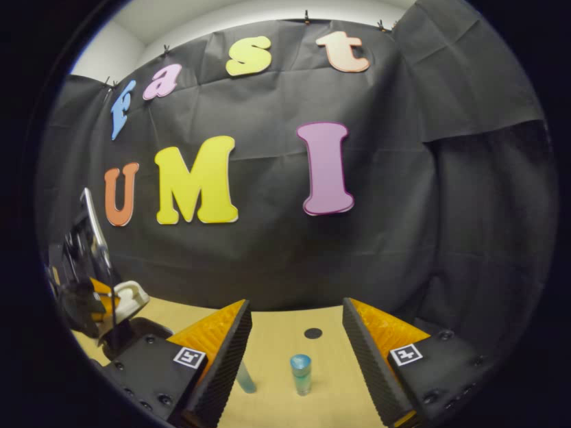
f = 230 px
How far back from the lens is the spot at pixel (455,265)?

about 0.666m

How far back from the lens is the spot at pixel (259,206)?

about 0.701m

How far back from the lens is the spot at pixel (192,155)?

about 0.737m

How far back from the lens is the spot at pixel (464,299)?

about 0.594m

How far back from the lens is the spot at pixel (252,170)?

about 0.695m

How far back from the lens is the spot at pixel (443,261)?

about 0.730m

